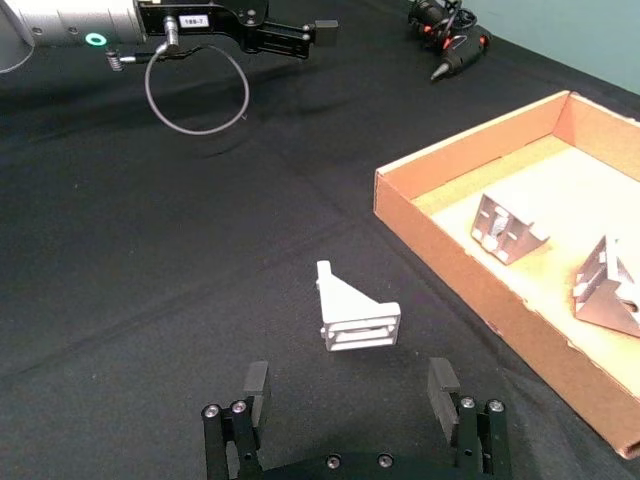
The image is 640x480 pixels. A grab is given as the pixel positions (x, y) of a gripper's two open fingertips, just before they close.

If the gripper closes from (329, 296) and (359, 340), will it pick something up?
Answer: No

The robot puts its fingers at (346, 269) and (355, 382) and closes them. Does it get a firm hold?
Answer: Yes

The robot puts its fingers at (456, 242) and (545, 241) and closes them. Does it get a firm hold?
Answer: No

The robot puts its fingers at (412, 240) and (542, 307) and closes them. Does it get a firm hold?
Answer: No

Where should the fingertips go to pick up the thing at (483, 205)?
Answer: [[455, 210], [547, 264]]

